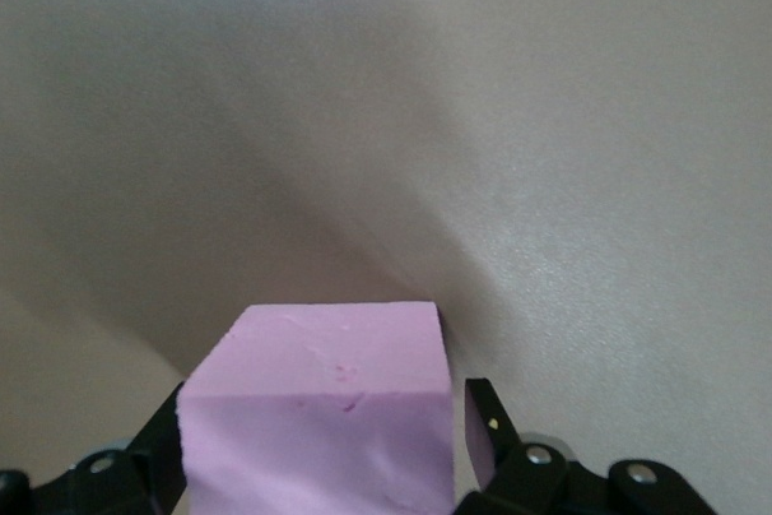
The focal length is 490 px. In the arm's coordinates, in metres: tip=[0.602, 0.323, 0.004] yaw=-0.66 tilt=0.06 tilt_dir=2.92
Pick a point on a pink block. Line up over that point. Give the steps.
Pink block: at (316, 412)
Where the gripper would land: (338, 381)
Gap right in the picture ≈ 0.002 m
Gap up in the picture ≈ 0.025 m (as if seen from straight overhead; perspective puts the point's pixel below the landing spot)
Picture right, in the arm's axes = (cos(yaw), sin(yaw)) = (cos(-0.66), sin(-0.66)) = (0.790, -0.613)
Picture up, in the arm's axes = (-sin(yaw), cos(yaw)) = (0.613, 0.790)
Move = gap right × picture right + gap up × picture up = 0.002 × (0.790, -0.613) + 0.025 × (0.613, 0.790) = (0.017, 0.019) m
Target = tip + move = (0.602, 0.323) + (0.017, 0.019) = (0.619, 0.342) m
Distance to move = √(0.017² + 0.019²) = 0.025 m
Lined up before moving (within 0.02 m)? 0.025 ≥ 0.02, so no
